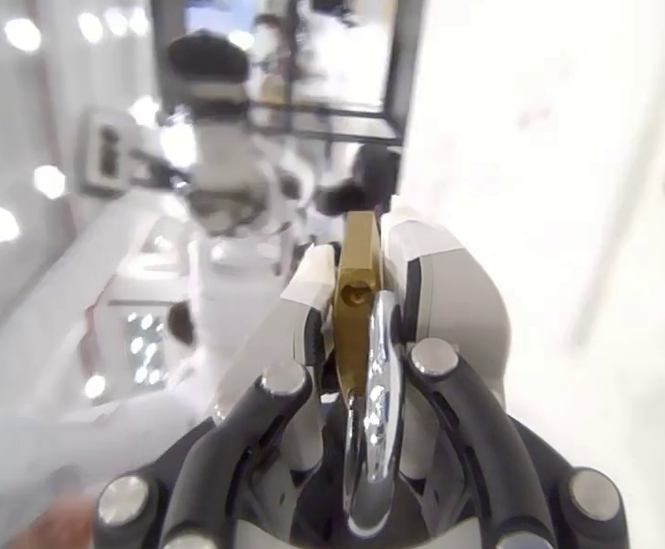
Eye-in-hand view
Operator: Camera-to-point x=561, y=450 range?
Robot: 25 centimetres
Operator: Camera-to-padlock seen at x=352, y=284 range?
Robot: 11 centimetres
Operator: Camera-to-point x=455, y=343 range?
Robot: 10 centimetres
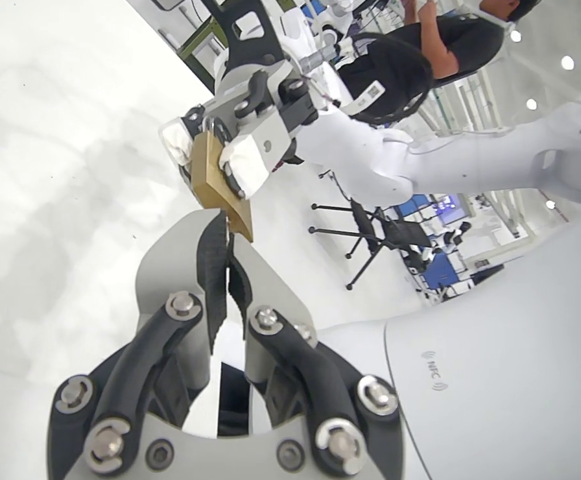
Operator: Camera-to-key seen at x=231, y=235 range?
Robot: 12 centimetres
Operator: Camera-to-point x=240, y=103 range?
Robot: 15 centimetres
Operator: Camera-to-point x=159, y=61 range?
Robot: 49 centimetres
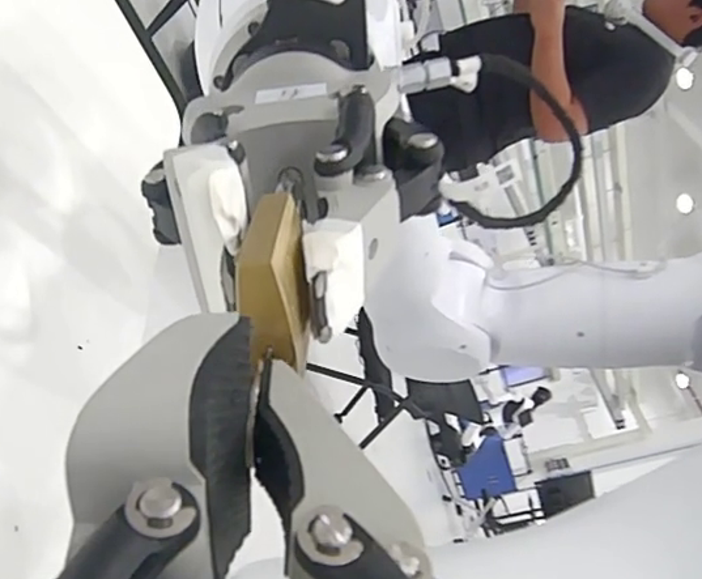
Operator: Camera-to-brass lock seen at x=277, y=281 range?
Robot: 14 centimetres
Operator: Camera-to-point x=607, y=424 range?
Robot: 537 centimetres
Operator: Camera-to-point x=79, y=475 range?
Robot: 9 centimetres
